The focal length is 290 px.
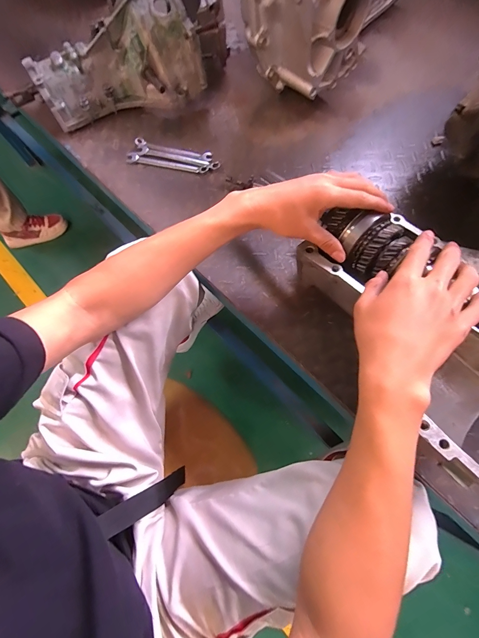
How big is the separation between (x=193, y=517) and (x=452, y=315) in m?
0.412

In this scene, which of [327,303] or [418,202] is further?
[418,202]

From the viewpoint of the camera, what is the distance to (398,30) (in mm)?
683

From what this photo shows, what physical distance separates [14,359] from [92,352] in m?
0.143

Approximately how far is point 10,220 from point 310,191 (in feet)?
4.322

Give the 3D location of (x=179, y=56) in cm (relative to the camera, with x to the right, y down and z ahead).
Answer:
(-11.1, -48.6, 54.0)

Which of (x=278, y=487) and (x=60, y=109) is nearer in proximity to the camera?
(x=278, y=487)

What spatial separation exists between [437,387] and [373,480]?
8.90 inches

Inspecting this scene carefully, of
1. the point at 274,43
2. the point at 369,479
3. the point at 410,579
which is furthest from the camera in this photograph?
the point at 274,43

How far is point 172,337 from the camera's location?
19.54 inches

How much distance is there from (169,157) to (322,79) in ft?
1.040

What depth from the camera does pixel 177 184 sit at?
0.547 meters

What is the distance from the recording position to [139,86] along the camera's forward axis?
57.2 cm

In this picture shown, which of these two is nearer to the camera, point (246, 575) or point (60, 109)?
point (246, 575)

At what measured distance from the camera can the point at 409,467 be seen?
257 millimetres

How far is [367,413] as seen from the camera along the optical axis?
0.258 metres

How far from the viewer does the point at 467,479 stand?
25.7cm

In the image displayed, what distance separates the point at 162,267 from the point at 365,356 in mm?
241

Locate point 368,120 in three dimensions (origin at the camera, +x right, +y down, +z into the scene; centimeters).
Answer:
(26.2, -40.2, 59.1)

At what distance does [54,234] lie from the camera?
1.301m

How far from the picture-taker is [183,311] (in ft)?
1.514

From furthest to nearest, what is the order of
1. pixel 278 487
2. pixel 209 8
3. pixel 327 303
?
pixel 209 8
pixel 327 303
pixel 278 487

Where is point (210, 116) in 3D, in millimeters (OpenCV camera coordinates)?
(-61, -420, 606)
